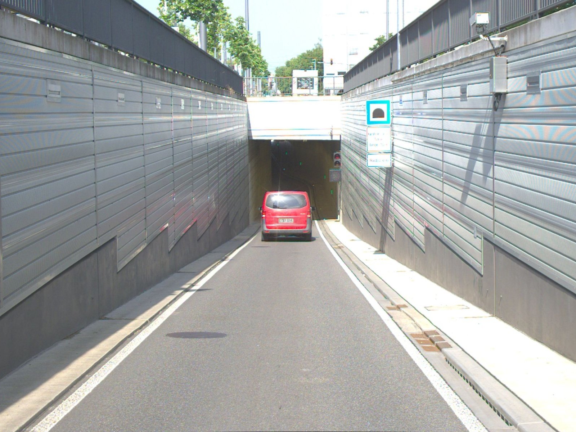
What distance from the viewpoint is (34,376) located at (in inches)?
413

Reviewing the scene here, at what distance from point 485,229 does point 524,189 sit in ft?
10.0

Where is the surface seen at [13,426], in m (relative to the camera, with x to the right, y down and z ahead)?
(-1.81, 1.38, 8.18)

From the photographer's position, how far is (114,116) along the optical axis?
15811mm

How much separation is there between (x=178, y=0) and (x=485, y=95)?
24704 mm

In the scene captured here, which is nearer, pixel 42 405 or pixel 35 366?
pixel 42 405

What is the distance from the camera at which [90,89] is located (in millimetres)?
14047

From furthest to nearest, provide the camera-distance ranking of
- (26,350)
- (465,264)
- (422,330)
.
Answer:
(465,264)
(422,330)
(26,350)

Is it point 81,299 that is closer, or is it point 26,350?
point 26,350

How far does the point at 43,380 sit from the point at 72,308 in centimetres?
265

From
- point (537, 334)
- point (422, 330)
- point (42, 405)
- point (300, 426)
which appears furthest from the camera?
point (422, 330)

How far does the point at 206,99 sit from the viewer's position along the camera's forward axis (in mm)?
31139

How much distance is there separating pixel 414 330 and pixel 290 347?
90.1 inches

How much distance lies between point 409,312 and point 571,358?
5383 millimetres

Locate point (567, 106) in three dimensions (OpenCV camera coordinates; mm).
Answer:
(2574, -1000, 11335)

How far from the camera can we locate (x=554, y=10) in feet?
42.3

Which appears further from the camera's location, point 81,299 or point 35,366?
point 81,299

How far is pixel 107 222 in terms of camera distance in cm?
1502

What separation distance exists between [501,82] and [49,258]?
220 inches

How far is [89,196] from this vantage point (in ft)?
45.3

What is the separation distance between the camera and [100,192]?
14.7 m

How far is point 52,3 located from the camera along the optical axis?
43.1ft

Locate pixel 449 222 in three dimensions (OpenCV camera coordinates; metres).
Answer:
(2.72, 0.11, 20.77)
